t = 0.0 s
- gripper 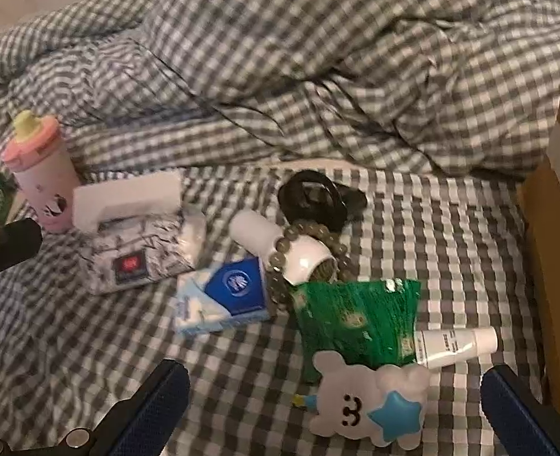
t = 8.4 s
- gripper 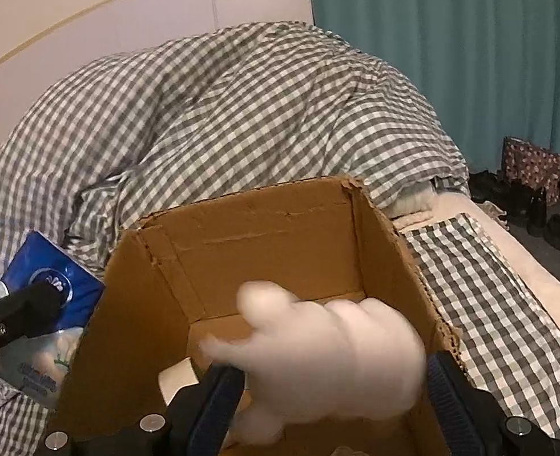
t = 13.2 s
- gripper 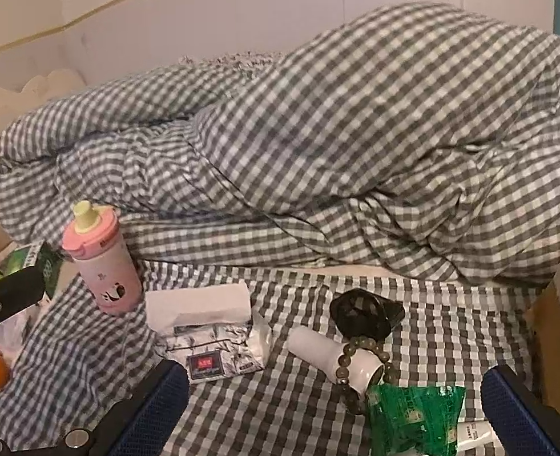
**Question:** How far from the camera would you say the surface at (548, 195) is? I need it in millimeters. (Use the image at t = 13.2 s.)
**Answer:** Approx. 298 millimetres.

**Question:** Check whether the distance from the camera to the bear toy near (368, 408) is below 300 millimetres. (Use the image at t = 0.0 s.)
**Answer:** Yep.

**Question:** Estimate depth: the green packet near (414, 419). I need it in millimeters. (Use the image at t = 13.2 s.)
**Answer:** Approx. 238 millimetres.

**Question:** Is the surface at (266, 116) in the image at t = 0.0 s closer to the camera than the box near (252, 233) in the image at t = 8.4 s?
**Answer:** Nope.

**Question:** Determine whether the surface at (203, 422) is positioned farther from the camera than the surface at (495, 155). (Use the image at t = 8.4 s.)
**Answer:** Nope.

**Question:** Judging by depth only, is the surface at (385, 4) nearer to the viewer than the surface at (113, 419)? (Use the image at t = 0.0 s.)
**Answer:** Nope.

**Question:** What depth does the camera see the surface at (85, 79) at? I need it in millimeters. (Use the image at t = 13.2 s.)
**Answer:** Approx. 1444 millimetres.

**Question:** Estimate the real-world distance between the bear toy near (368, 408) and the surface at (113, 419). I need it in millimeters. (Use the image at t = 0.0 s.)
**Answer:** Approx. 132 millimetres.

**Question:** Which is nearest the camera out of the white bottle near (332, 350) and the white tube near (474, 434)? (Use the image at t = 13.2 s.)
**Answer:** The white tube.

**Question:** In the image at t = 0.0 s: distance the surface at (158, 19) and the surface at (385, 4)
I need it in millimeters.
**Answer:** Approx. 240 millimetres.

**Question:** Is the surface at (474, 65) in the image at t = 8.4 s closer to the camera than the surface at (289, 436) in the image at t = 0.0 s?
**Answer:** Nope.

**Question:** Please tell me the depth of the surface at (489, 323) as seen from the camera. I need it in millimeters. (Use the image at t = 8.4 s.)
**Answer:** Approx. 290 millimetres.

